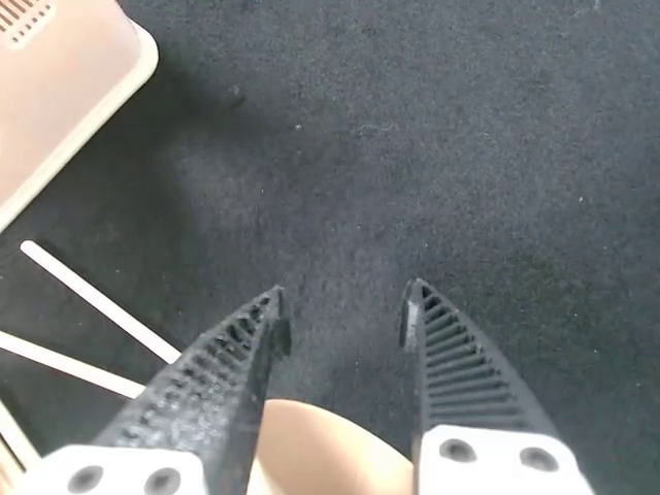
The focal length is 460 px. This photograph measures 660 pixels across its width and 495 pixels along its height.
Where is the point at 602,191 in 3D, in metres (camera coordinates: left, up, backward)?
(-0.109, 0.023, -0.193)

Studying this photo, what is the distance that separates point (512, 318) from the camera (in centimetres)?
18.2

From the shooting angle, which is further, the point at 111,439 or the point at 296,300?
the point at 296,300

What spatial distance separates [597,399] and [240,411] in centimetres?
13.9

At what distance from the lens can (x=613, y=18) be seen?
21.5cm

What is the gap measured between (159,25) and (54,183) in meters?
0.097

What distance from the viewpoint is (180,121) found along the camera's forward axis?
225 millimetres

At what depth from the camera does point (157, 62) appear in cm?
23.6

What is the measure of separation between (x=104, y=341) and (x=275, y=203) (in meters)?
0.093

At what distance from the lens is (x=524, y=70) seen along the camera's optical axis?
213 mm

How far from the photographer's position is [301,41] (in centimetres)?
23.1

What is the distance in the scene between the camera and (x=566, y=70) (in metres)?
0.210

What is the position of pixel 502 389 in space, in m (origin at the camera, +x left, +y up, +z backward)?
(-0.033, -0.029, -0.094)

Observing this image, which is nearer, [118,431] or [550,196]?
[118,431]

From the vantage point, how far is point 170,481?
0.247 feet

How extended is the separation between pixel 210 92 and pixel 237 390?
0.174 m

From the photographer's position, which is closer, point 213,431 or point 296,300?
point 213,431

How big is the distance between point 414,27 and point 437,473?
0.209 metres

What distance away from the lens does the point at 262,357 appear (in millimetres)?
113

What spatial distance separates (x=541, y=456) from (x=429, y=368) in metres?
0.029

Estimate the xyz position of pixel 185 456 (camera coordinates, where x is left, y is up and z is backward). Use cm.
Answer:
(2.5, -3.4, -7.7)
